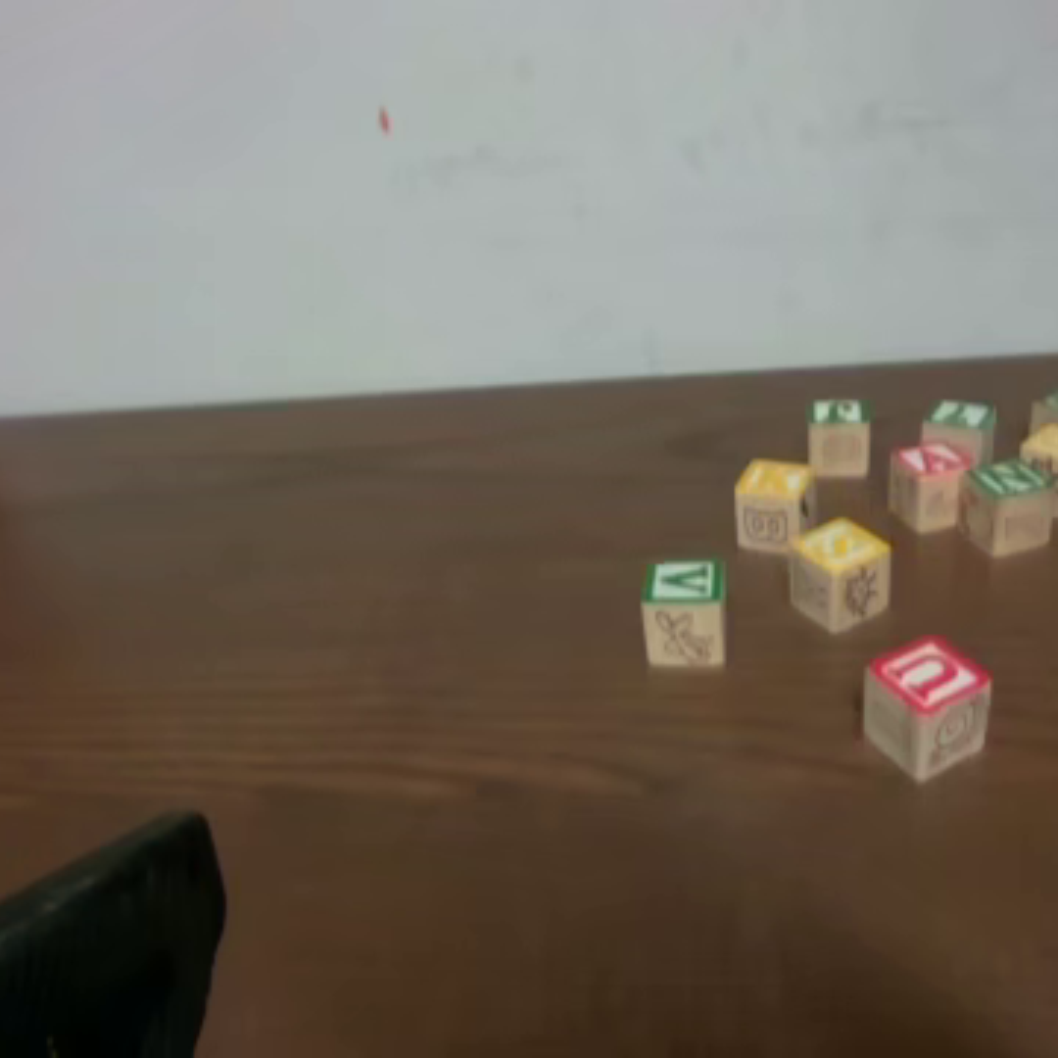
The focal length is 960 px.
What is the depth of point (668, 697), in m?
0.358
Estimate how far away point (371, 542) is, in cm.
47.4
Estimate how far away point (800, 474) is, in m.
0.432
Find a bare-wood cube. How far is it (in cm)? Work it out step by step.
Pixel: (930, 686)
Opposite edges: (866, 737), (987, 676)
Size in pixels = sqrt((987 - 866)**2 + (737 - 676)**2) = 136 px
True size ~ 4.6 cm
Depth = focal length * true size / size in pixels = 960 * 4.6 / 136 = 32.5 cm
